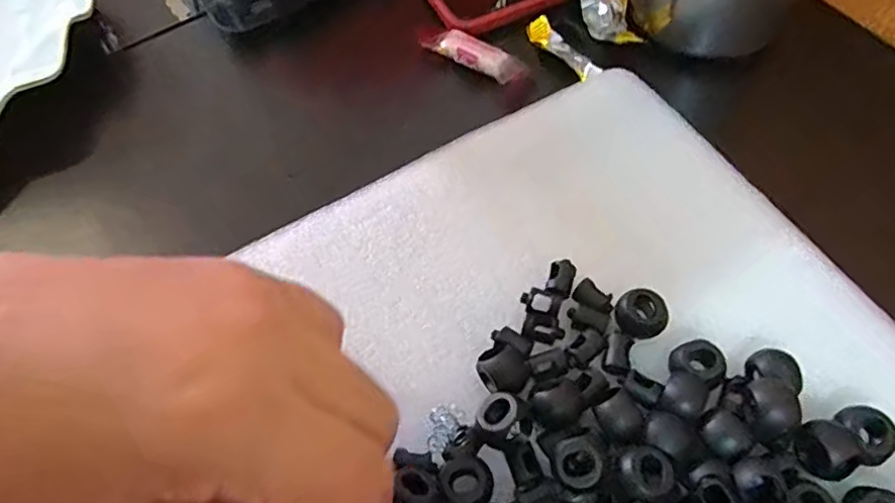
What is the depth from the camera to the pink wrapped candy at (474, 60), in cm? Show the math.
Edges: (433, 35), (523, 77)
Actual span across the view ≈ 5.0 cm
Span in pixels = √((523 − 433)² + (77 − 35)²) = 99 px
Focal length ≈ 610 px
Distance from the camera = focal length × actual span ÷ span in pixels = 610 × 5.0 ÷ 99 = 30.8 cm
